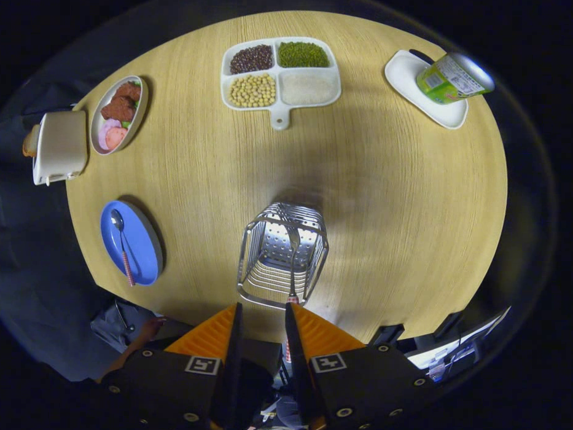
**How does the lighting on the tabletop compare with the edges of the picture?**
The tabletop is well lit, while the edges of the picture are very dark.

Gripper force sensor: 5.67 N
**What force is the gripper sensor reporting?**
The gripper force sensor reports 5.67 N.

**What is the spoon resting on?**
A blue plate

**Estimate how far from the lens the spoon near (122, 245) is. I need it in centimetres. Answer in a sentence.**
It's 34.6 cm away.

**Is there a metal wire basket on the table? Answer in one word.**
Yes

